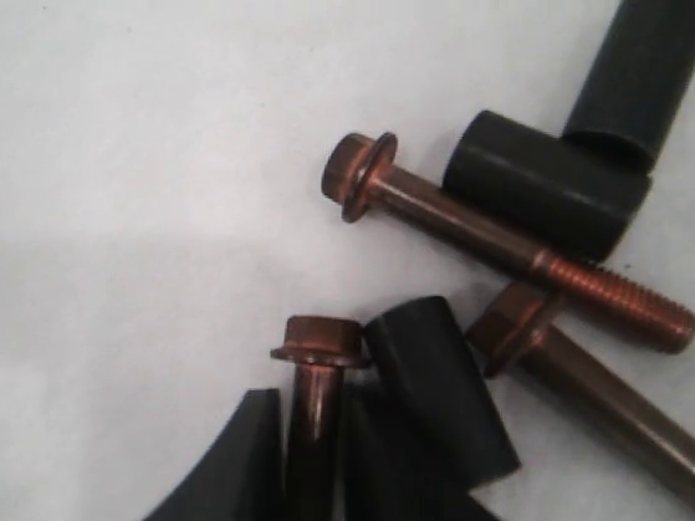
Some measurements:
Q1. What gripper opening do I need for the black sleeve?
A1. Approximately 0.6 inches

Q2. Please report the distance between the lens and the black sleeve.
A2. Approximately 4.0 inches

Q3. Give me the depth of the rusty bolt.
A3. Approximately 4.2 inches

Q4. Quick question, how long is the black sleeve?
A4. Approximately 1.2 inches

